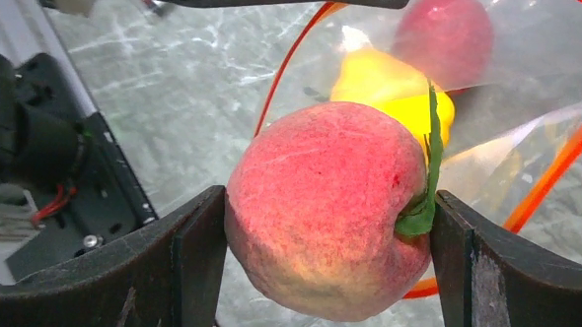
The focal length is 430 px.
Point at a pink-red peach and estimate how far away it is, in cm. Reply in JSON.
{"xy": [327, 208], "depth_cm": 11.5}
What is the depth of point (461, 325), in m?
0.102
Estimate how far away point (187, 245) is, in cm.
10.0
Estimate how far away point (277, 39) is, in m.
0.376
